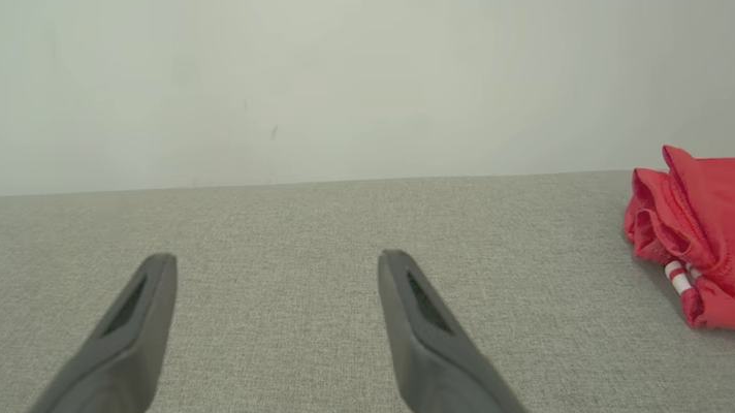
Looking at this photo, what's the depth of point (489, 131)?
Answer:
62.3 cm
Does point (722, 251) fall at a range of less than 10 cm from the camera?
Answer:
no
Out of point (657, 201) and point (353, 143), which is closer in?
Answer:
point (657, 201)
